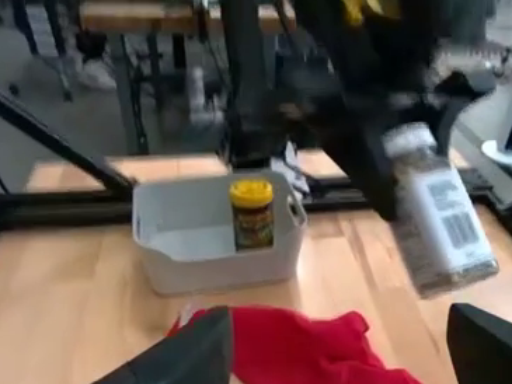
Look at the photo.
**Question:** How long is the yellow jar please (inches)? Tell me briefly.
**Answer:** 3.2 inches or so.

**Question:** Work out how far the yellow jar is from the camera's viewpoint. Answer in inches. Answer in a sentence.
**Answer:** It's 20.2 inches away.

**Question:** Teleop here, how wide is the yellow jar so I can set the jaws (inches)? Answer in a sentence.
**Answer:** My estimate is 1.7 inches.

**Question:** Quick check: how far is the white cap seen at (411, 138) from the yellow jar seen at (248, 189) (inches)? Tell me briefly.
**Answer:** Roughly 10.0 inches in a straight line.

